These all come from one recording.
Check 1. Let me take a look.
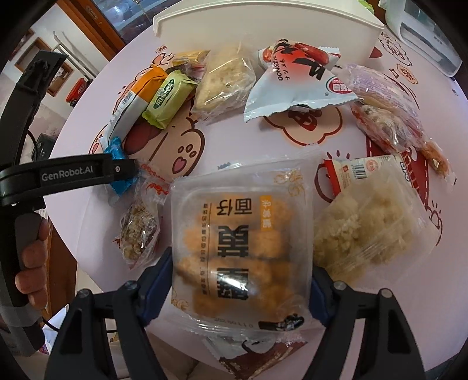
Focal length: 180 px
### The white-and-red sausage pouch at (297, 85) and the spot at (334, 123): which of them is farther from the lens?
The spot at (334, 123)

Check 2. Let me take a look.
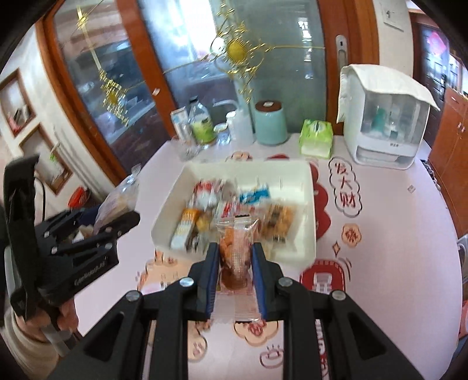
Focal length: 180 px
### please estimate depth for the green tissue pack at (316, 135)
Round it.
~18 inches

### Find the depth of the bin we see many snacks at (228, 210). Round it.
~15 inches

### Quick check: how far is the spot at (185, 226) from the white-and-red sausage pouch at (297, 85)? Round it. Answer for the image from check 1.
~5 inches

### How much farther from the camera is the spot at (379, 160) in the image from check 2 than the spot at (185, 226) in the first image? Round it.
12 inches

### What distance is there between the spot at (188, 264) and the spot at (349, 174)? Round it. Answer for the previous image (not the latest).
~5 inches

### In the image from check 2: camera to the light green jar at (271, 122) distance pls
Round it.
~20 inches

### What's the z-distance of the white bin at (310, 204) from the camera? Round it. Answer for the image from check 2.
~12 inches

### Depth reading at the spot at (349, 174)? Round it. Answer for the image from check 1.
~5 inches

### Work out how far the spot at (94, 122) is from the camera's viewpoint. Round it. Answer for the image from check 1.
~9 inches

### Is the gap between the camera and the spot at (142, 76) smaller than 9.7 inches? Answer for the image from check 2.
No

